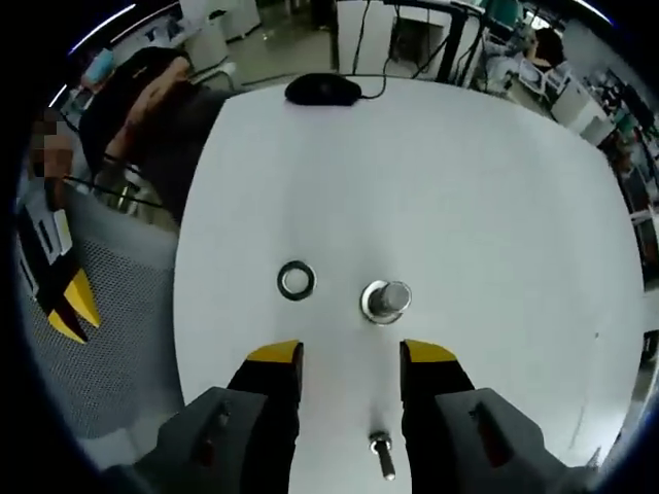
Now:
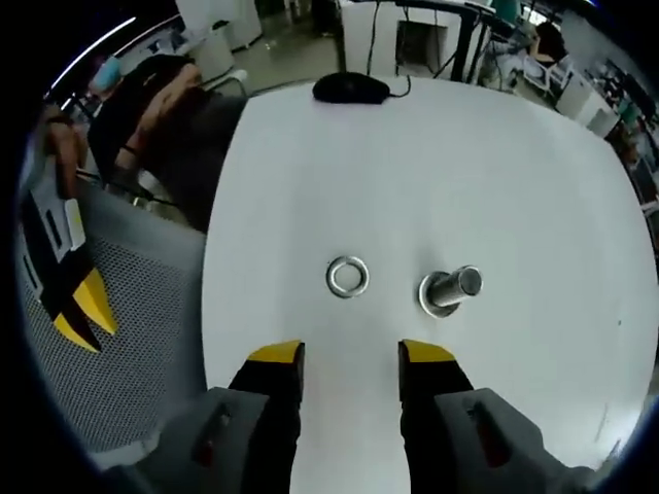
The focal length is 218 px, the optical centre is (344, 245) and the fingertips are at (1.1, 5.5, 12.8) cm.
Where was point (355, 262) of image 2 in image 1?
[304, 266]
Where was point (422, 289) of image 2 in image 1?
[365, 296]
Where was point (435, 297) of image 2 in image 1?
[374, 305]
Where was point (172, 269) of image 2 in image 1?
[148, 267]
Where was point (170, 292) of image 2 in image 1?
[146, 289]
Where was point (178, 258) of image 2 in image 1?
[153, 258]
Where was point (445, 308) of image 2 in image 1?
[385, 316]
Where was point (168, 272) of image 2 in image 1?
[144, 270]
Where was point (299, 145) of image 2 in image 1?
[266, 149]
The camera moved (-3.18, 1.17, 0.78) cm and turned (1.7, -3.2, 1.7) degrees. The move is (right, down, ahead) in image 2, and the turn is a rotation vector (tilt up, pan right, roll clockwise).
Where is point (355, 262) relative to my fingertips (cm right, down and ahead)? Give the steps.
Same point in image 1: (304, 266)
Lens distortion: small
Corrected for the turn = (304, 266) rotated by (-1.7, 3.2, -1.7) degrees = (317, 273)
Disparity in x = 317 - 355 = -38 px
Pixels from centre = 317 - 344 = -27 px
Depth = (focal length * move right - pixels from centre * move ahead) / disparity = (218 * (-3.18) - (-27) * 0.78) / (-38) = (-693.24 - (-21.06)) / (-38) = -672.18 / (-38) = 17.7 cm
Right of the camera = (x - centre x) * depth / focal length = (355 - 344) * 17.7 / 218 = 0.9 cm
Down from the camera = (y - centre y) * depth / focal length = (262 - 245) * 17.7 / 218 = 1.4 cm
From the fingertips = (right, down, depth) - fingertips = (0.9, 1.4, 17.7) - (1.1, 5.5, 12.8) = (-0.2, -4.1, 4.9) cm
If I closed now, would that point be between the fingertips? no
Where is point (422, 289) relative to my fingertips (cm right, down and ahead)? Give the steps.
Same point in image 1: (365, 296)
Lens distortion: too large to triangulate
Depth by eye ≈ 16.3 cm
Right of the camera ≈ 6.2 cm
Down from the camera ≈ 3.5 cm
From the fingertips = (right, down, depth) - fingertips = (6.2, 3.5, 16.3) - (1.1, 5.5, 12.8) = (5.1, -2.0, 3.5) cm
If I closed now, would that point be between the fingertips? no
